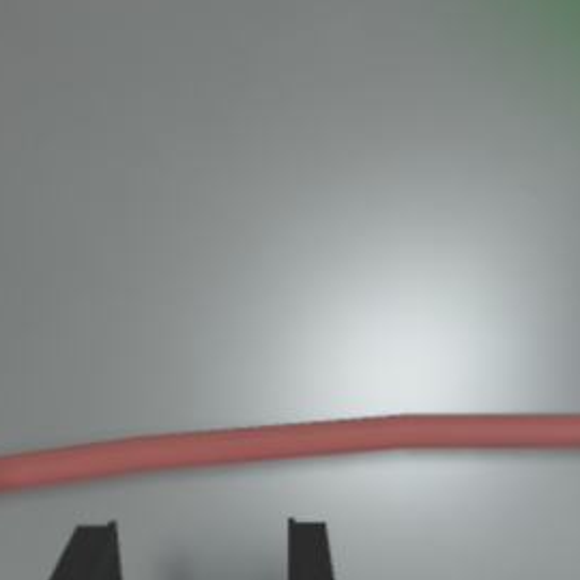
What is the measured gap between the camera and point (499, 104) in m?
0.18

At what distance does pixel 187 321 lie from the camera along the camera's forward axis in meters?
0.15

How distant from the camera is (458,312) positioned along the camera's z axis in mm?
159

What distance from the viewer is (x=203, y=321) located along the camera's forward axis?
15.5cm

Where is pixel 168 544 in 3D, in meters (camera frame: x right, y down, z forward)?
(-0.023, 0.048, 0.138)

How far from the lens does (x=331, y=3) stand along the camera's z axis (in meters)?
0.18

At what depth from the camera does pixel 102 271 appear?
0.16 m

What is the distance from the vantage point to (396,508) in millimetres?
143

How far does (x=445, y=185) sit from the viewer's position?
0.555 ft

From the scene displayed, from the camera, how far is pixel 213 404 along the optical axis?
14.8 centimetres
